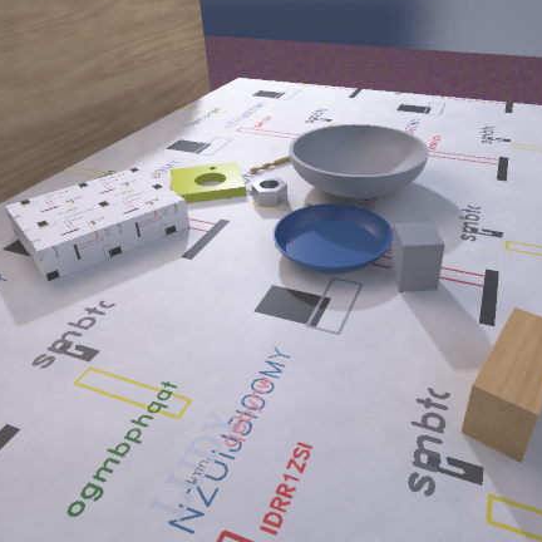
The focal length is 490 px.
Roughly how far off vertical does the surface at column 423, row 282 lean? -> 0 degrees
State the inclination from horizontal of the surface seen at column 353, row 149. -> 42 degrees
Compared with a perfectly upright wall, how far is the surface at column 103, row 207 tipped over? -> 90 degrees
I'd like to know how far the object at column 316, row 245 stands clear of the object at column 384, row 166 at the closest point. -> 15 mm
